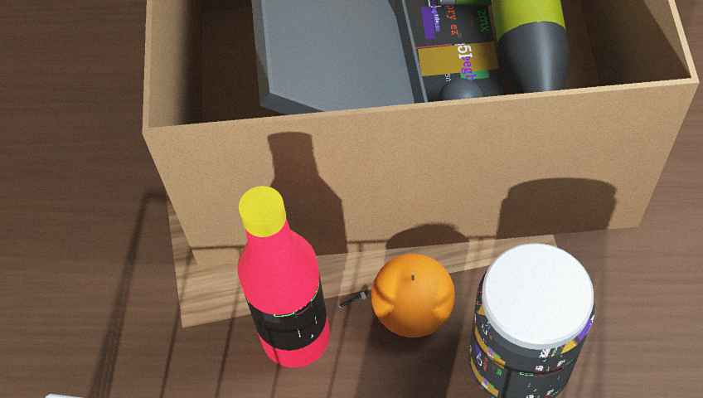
The distance from the camera to point (419, 313) is 81.7 cm.
Between point (583, 375) and point (510, 296), the one that comes first in depth is point (510, 296).
Between point (583, 375) and the bottle seen at (281, 282), the distance is 28.5 cm.
